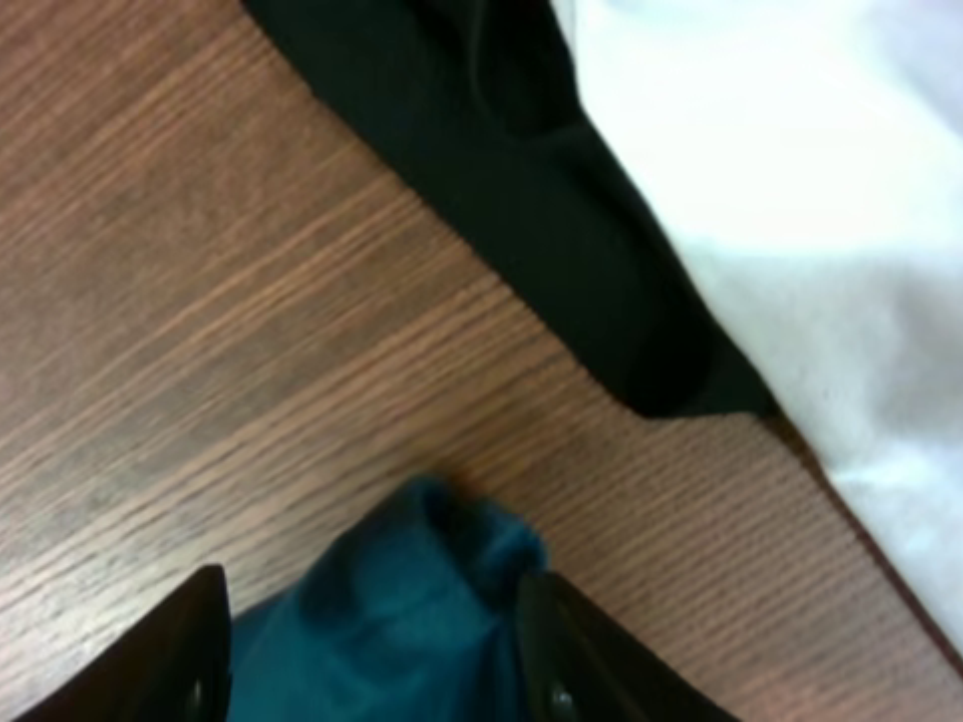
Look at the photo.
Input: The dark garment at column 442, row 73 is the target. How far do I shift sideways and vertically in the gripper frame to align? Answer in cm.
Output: 0.9 right, then 6.9 up
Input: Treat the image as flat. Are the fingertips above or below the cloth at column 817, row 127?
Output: below
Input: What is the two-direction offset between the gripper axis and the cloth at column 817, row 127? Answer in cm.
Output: 6.3 right, then 6.3 up
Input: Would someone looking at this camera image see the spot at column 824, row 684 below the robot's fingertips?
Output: yes
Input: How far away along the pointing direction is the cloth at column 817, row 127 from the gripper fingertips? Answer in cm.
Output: 2.9
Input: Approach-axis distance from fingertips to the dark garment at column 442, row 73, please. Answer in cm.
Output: 5.6
